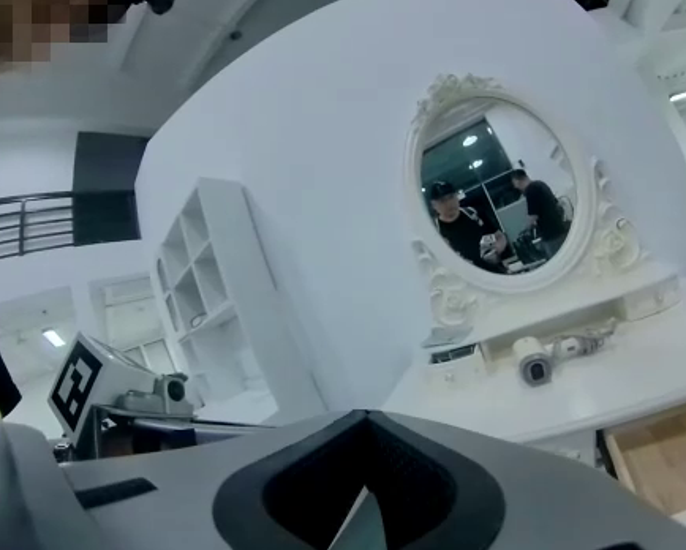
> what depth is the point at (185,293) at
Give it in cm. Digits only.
142.8
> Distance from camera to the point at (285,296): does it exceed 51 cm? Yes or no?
yes
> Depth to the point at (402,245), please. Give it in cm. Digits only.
80.1
